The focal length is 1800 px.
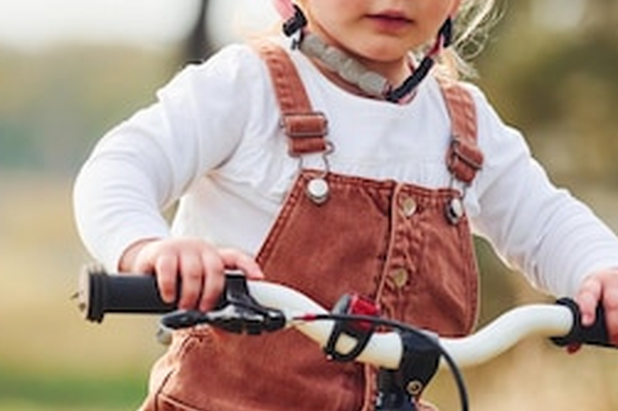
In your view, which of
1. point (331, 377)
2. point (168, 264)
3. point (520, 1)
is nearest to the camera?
point (168, 264)

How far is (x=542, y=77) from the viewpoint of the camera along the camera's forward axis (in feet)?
36.1

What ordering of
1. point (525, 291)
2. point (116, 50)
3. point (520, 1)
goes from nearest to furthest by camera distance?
1. point (525, 291)
2. point (520, 1)
3. point (116, 50)

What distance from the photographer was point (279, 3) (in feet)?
8.71

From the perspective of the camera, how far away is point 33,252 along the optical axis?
15.2 metres

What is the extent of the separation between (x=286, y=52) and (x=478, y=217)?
0.42 m

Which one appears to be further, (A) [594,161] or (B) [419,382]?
(A) [594,161]

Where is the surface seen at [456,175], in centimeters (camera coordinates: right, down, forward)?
(21, -4, 260)

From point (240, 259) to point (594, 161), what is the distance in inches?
320

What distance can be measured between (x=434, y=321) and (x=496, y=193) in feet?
0.95

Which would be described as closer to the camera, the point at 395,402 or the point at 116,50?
the point at 395,402

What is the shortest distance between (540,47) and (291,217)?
29.6 ft

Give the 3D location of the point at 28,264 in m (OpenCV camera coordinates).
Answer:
(-2.34, 0.50, 14.96)

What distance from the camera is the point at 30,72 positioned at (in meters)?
15.8

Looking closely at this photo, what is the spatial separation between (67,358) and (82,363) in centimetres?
16

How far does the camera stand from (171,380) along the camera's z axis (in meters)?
2.49

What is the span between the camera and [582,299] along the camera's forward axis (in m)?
2.37

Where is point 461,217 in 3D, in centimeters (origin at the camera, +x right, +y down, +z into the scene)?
(22, 2, 260)

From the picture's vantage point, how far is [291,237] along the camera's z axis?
245 centimetres

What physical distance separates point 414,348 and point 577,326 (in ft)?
0.83

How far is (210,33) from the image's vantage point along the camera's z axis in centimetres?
1136

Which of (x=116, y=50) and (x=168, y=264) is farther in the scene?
(x=116, y=50)

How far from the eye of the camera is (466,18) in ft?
10.5
